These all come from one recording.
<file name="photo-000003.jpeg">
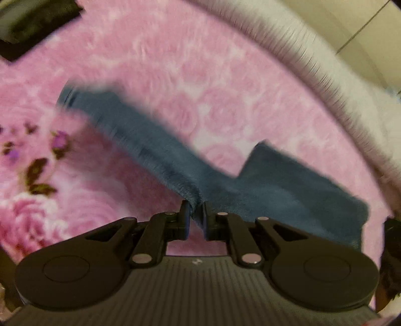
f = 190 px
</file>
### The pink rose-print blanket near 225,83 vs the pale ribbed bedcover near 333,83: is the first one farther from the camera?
No.

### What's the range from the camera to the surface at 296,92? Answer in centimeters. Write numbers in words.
Fifty-two centimetres.

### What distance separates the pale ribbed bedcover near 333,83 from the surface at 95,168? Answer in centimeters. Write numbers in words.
Seventy-three centimetres.

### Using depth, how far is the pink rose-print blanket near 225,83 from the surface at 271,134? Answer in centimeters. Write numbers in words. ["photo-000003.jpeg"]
Sixteen centimetres.

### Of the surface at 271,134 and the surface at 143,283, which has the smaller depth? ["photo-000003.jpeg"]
The surface at 143,283.

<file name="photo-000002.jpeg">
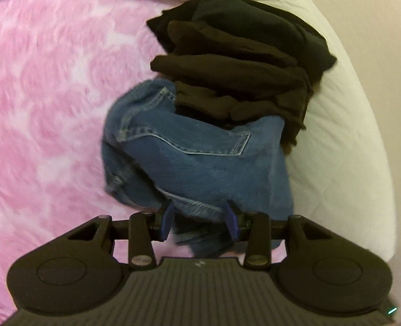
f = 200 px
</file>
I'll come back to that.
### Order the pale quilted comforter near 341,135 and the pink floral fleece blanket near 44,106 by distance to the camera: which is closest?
The pink floral fleece blanket.

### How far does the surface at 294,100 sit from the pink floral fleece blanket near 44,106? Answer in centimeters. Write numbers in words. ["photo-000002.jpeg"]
Forty-four centimetres.

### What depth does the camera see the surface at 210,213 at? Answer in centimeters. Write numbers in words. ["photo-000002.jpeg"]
Seventeen centimetres.

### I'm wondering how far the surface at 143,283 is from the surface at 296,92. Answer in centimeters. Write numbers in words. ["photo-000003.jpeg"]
Sixty-four centimetres.

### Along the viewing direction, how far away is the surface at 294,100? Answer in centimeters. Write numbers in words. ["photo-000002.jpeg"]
Thirty-one centimetres.

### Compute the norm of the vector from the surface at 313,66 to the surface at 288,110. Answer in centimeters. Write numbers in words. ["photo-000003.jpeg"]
Twenty-three centimetres.

